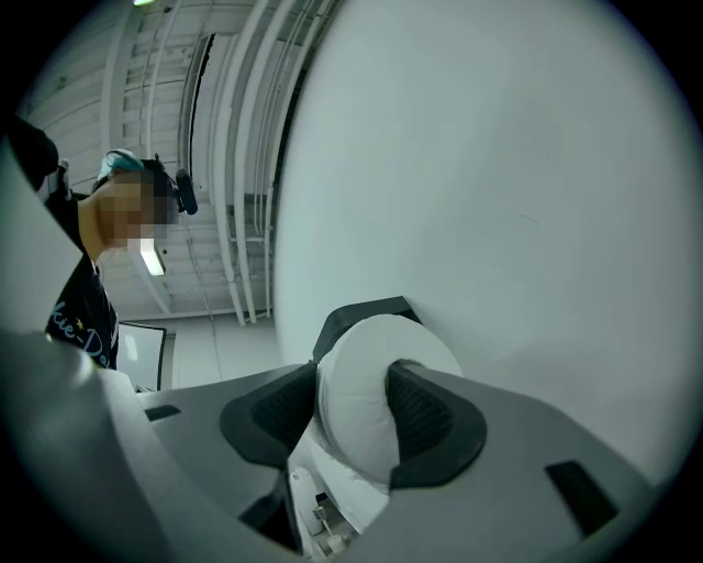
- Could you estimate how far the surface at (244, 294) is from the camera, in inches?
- roughly 80.2 inches
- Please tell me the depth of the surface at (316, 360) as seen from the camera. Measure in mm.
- roughly 209 millimeters
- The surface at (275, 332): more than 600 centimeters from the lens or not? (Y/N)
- N
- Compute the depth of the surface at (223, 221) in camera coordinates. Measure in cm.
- roughly 116.3 centimeters
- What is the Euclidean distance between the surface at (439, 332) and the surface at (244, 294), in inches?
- roughly 96.3 inches
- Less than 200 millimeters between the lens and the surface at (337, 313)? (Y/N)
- Y
